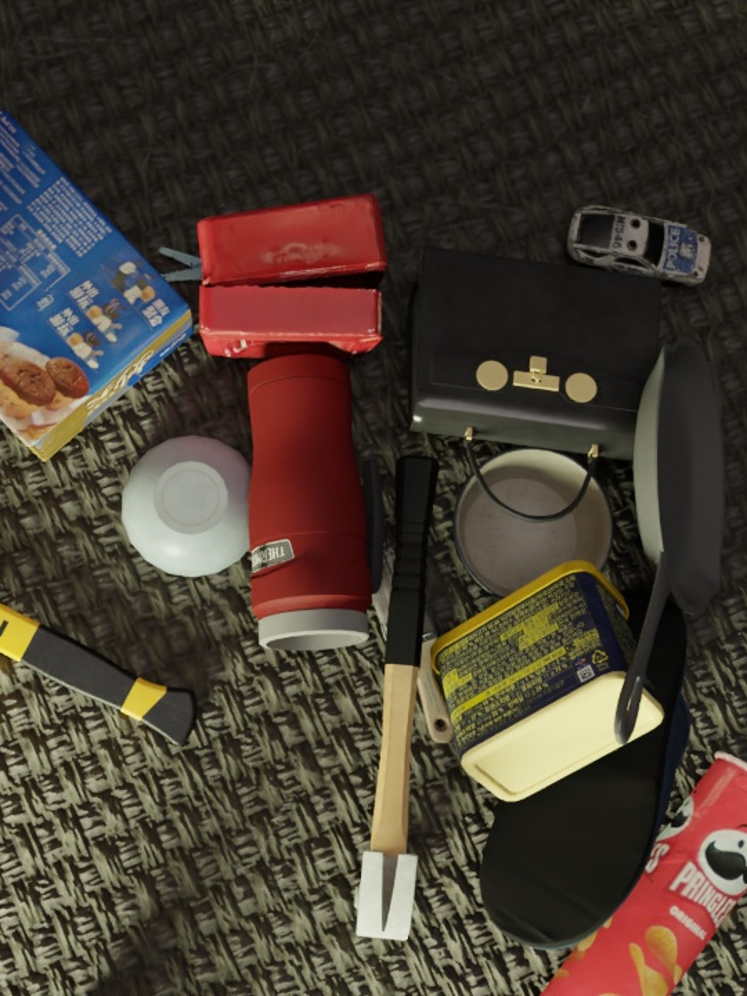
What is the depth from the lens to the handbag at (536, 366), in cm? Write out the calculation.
Edge pixels: (411, 316), (660, 351)
True size across the line of sight ≈ 17.9 cm
Apparent size = sqrt((660 - 411)^2 + (351 - 316)^2) = 251 px
Focal length ≈ 1270 px
Distance = focal length * true size / apparent size = 1270 * 17.9 / 251 = 90.6 cm
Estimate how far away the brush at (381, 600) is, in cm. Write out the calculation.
Edge pixels: (382, 560), (453, 737)
True size across the line of sight ≈ 14.0 cm
Apparent size = sqrt((453 - 382)^2 + (737 - 560)^2) = 191 px
Distance = focal length * true size / apparent size = 1270 * 14.0 / 191 = 93.1 cm
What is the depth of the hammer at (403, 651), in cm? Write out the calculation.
Edge pixels: (424, 456), (382, 938)
True size across the line of sight ≈ 33.5 cm
Apparent size = sqrt((424 - 382)^2 + (938 - 456)^2) = 484 px
Distance = focal length * true size / apparent size = 1270 * 33.5 / 484 = 87.9 cm
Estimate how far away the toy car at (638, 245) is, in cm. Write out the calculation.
Edge pixels: (568, 230), (710, 258)
True size across the line of sight ≈ 11.2 cm
Apparent size = sqrt((710 - 568)^2 + (258 - 230)^2) = 145 px
Distance = focal length * true size / apparent size = 1270 * 11.2 / 145 = 98.1 cm
